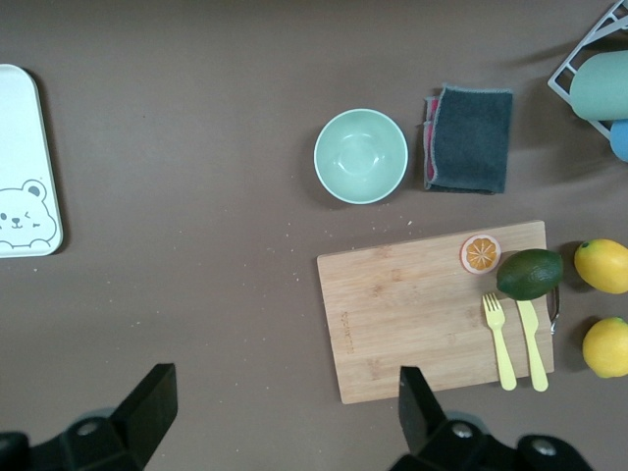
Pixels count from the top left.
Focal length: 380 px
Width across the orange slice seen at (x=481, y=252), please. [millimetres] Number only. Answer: 57
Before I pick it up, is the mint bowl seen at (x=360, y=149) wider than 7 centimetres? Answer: yes
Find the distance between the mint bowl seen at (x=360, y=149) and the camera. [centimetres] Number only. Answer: 52.0
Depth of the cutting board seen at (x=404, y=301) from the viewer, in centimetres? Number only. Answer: 55.5
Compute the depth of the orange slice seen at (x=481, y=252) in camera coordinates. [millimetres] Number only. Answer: 538
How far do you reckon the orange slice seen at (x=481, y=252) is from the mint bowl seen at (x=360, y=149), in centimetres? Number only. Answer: 22.5
